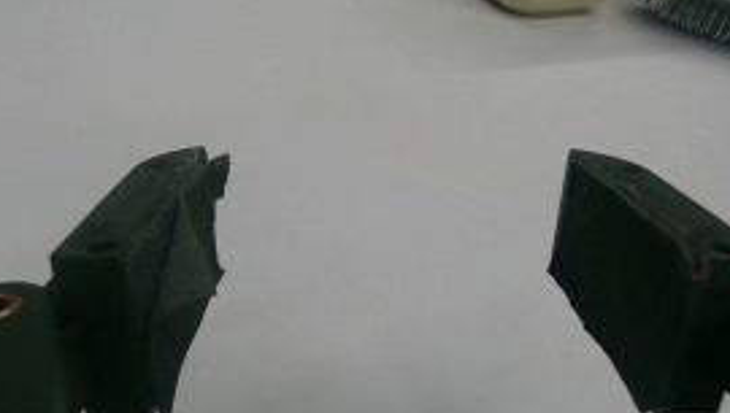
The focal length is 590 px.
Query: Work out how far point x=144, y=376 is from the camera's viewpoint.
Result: 3.1 inches
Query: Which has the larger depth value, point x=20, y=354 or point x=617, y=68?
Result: Point x=617, y=68
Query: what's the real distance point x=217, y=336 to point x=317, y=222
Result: 2.1 inches
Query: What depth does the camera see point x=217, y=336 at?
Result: 6.1 inches
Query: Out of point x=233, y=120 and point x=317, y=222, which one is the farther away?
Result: Point x=233, y=120
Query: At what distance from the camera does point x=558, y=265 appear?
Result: 4.4 inches
